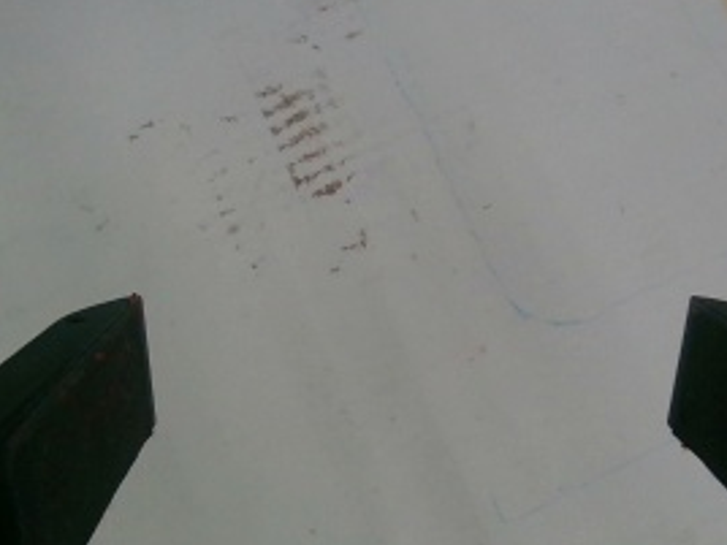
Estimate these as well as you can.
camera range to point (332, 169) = 321 mm
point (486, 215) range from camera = 320 mm
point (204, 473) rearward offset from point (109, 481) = 199 mm
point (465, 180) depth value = 324 mm
